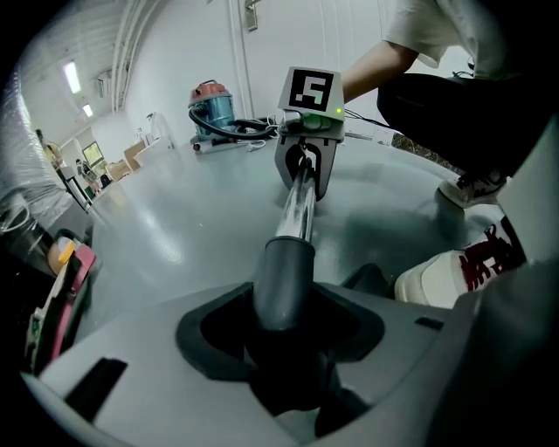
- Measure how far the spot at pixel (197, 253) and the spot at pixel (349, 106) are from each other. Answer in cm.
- 101.8 cm.
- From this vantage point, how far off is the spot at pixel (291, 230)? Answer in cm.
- 11.2 cm.
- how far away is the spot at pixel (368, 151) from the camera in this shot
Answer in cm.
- 50.1 cm.
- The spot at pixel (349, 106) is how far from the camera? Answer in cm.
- 58.9 cm.
